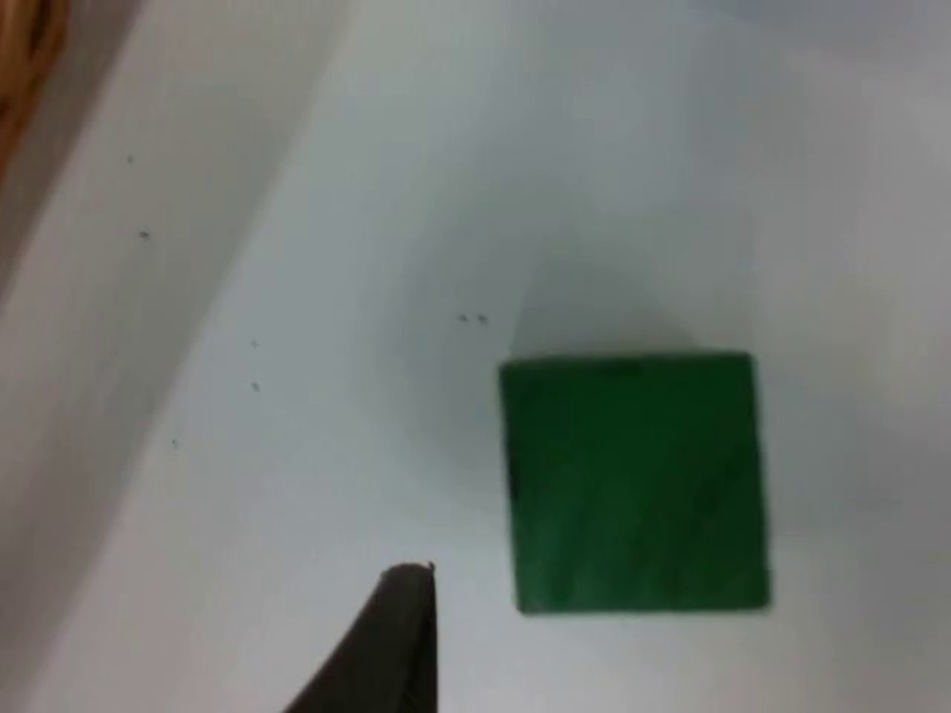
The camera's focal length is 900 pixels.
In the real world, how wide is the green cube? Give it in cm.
roughly 4.8 cm
